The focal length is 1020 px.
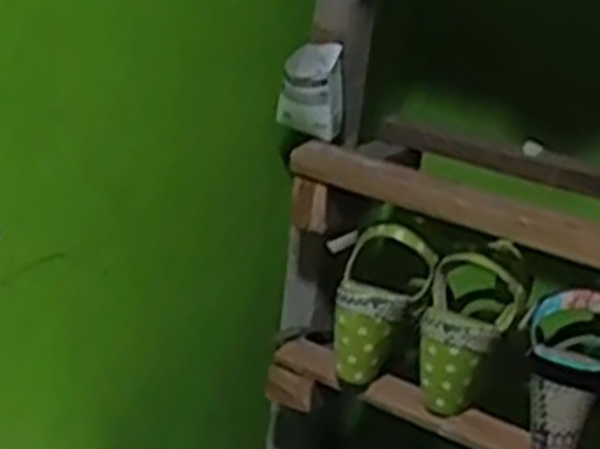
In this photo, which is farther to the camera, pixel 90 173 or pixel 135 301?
pixel 135 301

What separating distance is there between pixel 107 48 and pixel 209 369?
368 millimetres

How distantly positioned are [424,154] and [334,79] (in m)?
0.170

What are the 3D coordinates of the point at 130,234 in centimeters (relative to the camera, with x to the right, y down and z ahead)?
(-15.0, 0.9, 90.1)

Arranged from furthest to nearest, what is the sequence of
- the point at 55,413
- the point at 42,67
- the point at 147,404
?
the point at 147,404
the point at 55,413
the point at 42,67

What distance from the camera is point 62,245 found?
2.710 ft

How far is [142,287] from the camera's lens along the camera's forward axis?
93.5 cm

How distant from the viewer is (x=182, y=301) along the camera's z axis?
98.6 cm

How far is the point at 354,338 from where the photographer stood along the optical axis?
89.7 cm

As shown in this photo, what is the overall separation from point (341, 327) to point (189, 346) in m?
0.188

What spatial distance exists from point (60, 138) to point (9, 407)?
22.2 centimetres

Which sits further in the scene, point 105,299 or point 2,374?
point 105,299

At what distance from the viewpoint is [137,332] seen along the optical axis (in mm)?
953

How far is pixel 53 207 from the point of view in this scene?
2.664ft

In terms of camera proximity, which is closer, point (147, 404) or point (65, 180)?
point (65, 180)

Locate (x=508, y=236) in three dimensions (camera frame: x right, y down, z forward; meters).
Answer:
(0.166, 0.010, 0.821)

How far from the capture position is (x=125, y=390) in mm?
956

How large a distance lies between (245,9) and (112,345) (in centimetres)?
32.9

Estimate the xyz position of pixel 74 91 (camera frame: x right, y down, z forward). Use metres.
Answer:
(-0.178, -0.105, 0.802)

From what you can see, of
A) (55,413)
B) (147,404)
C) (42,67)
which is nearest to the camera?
(42,67)

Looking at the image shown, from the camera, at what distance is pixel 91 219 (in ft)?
2.808

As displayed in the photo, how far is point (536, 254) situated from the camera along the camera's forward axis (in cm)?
82.7

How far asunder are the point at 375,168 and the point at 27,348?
33.1cm
